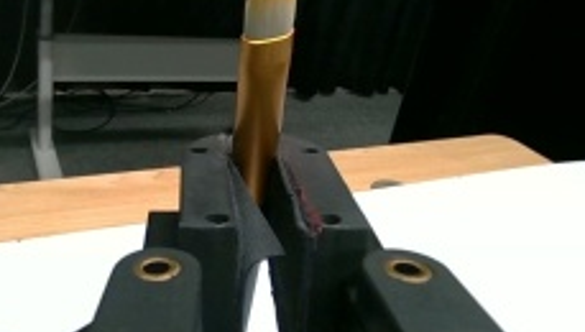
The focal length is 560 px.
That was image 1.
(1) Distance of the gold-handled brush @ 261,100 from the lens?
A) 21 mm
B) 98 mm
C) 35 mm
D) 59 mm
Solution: B
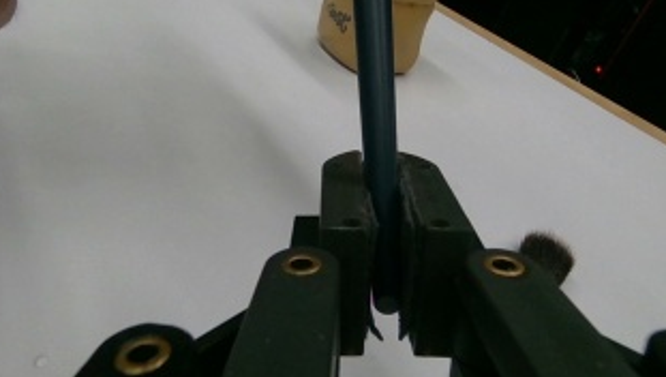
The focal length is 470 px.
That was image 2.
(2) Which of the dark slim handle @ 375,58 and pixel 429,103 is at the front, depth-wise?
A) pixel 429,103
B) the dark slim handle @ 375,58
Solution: B
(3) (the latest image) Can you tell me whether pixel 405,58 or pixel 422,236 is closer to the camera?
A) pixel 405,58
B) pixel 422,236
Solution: B
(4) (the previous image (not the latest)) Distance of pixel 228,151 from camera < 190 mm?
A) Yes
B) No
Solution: A
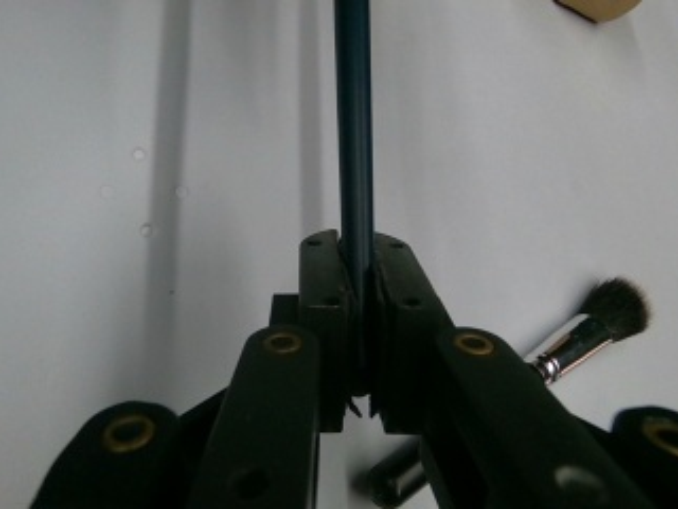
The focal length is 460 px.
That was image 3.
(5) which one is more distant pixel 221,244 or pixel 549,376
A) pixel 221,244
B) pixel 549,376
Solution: B
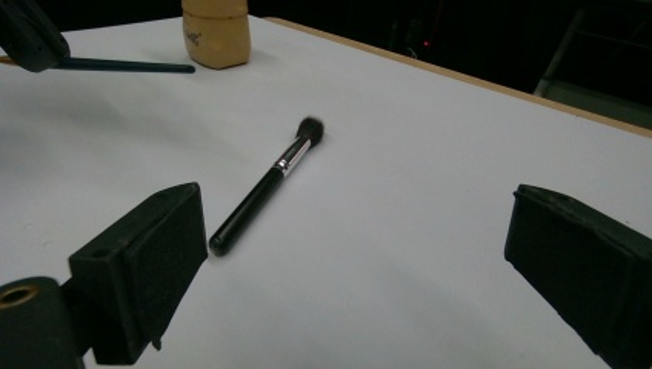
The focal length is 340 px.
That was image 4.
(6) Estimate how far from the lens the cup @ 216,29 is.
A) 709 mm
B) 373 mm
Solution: B
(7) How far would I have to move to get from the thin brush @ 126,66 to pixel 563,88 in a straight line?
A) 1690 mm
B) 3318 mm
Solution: A
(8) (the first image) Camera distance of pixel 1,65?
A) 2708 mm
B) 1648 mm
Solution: B
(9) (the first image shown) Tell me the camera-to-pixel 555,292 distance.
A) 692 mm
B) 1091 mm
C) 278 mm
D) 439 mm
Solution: D
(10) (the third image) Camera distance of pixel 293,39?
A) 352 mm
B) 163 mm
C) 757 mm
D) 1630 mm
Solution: B
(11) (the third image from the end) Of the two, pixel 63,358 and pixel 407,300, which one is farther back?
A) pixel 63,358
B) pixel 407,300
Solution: A
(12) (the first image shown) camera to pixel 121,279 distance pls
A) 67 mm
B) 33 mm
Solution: A
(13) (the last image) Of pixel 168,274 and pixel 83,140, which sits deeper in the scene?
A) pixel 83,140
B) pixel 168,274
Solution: A
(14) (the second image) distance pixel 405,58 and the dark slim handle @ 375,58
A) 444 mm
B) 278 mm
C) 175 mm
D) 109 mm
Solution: B
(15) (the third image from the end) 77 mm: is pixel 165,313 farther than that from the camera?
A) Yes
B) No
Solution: A
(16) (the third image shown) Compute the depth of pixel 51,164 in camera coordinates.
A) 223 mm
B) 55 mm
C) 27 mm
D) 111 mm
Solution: D
